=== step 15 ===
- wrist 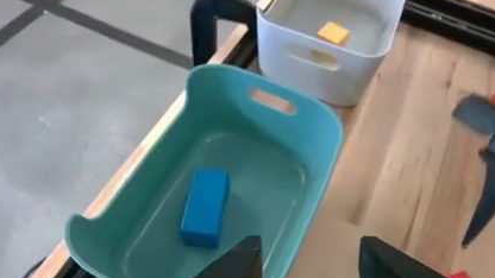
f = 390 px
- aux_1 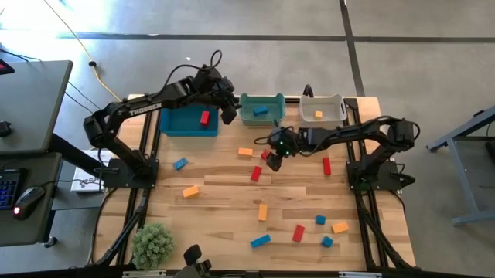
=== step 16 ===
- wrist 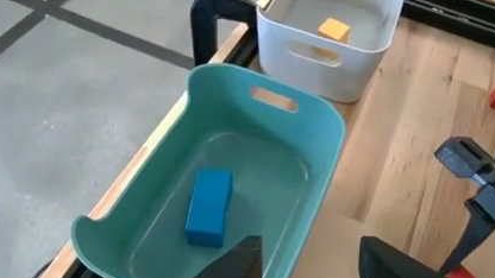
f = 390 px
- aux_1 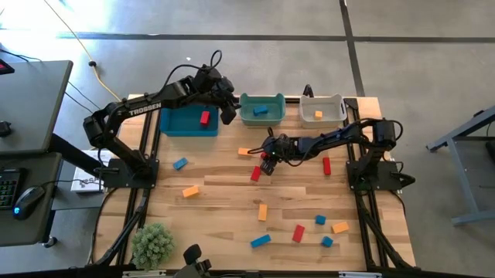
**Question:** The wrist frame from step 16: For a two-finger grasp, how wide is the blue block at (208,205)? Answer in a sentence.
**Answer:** The blue block at (208,205) measures 0.031 metres across.

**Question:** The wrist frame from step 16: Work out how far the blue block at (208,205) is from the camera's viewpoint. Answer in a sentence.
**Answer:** Measured from the camera, the blue block at (208,205) is 0.315 metres away.

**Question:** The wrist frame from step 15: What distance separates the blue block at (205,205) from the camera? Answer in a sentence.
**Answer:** Looking through the camera, the blue block at (205,205) is about 0.313 metres away.

